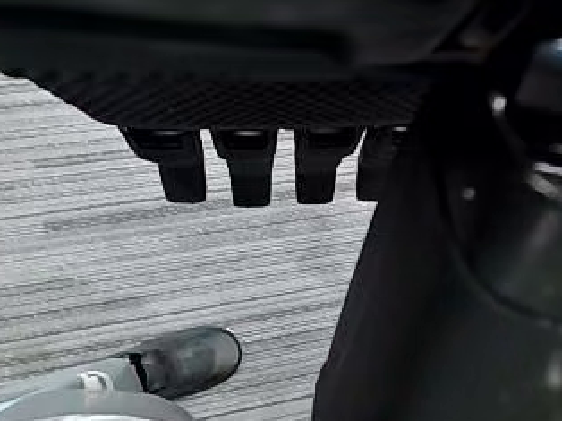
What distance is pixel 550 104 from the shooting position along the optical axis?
0.166 feet

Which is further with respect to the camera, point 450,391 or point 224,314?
point 224,314

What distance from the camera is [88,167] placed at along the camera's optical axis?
62.3 centimetres

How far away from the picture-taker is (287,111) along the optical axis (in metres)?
0.081

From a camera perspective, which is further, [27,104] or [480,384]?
[27,104]

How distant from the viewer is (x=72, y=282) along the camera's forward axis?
0.584 meters

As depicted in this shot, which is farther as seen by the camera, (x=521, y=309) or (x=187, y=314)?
(x=187, y=314)

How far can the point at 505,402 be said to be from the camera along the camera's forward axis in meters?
0.049

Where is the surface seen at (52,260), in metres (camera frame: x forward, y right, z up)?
(0.588, -0.247, -0.056)

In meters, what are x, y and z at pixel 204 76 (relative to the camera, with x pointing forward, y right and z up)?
(0.065, -0.009, 0.015)

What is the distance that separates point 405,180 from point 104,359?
55.7cm

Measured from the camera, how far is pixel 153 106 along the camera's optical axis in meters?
0.080

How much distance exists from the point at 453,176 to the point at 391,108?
0.096ft

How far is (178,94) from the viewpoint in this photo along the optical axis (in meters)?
0.074

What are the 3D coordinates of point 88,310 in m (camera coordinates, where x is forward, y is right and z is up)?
(0.578, -0.207, -0.109)

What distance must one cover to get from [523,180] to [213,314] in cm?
57.1

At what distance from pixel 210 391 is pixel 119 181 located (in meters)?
0.255

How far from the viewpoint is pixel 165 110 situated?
0.082 meters

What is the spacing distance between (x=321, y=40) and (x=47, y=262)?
0.596 m

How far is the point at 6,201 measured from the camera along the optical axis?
1.965 feet

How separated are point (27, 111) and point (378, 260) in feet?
2.145
